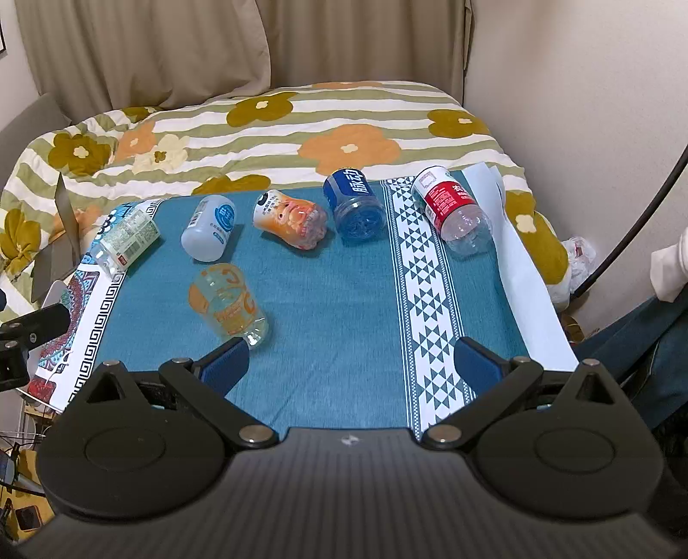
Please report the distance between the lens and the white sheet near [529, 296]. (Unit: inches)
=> ~11.8in
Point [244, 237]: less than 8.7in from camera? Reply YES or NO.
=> NO
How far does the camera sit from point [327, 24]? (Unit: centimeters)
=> ~114.8cm
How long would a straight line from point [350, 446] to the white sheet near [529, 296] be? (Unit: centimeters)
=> ~31.1cm
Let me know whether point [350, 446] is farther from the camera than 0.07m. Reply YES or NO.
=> NO
